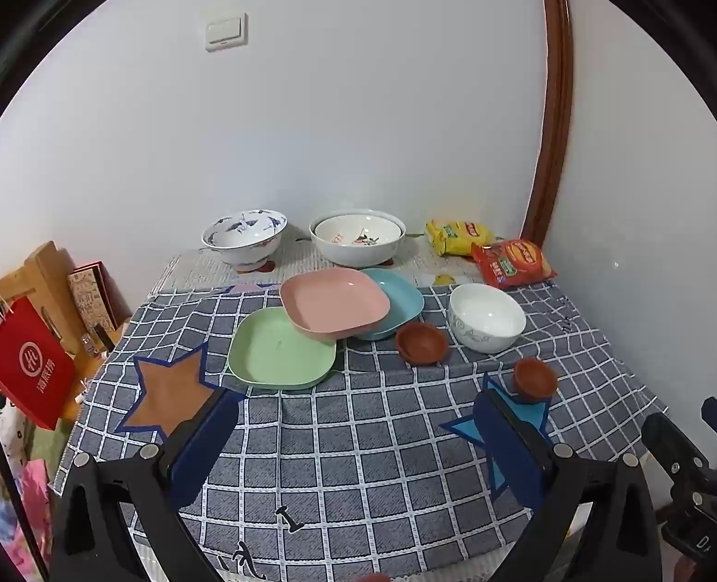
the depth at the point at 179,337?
approximately 362mm
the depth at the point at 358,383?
approximately 330mm
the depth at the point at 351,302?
approximately 419mm
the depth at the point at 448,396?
approximately 331mm
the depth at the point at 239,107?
approximately 479mm
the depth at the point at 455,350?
approximately 396mm
